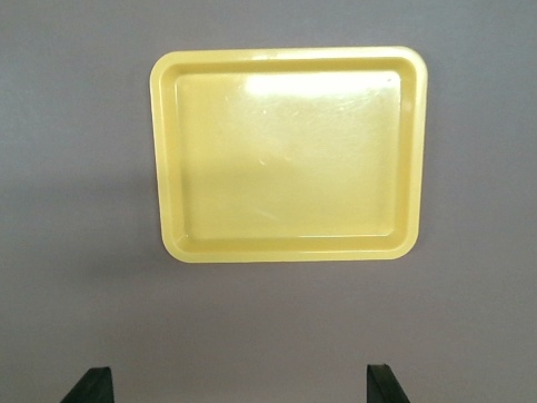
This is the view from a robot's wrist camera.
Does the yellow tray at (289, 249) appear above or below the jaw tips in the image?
Above
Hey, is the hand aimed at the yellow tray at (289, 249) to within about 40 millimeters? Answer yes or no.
No
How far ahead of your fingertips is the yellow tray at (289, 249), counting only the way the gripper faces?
402 millimeters
